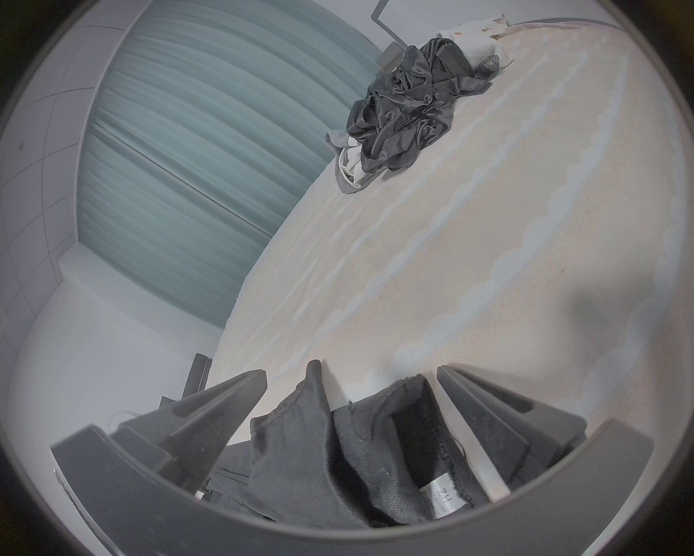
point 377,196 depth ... 26.5 cm
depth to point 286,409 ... 16.3 cm
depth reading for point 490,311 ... 8.8 cm
